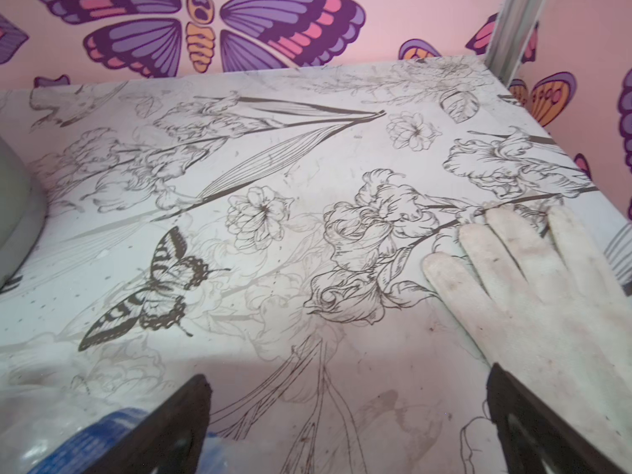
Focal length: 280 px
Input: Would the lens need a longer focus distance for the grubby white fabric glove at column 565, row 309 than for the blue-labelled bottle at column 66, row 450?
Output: yes
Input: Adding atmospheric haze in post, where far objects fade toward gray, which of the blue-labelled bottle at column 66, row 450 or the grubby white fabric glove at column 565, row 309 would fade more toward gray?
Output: the grubby white fabric glove
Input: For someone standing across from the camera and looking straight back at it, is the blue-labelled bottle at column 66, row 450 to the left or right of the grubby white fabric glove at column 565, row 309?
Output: right
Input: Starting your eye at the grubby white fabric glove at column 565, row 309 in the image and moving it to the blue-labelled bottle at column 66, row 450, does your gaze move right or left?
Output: left
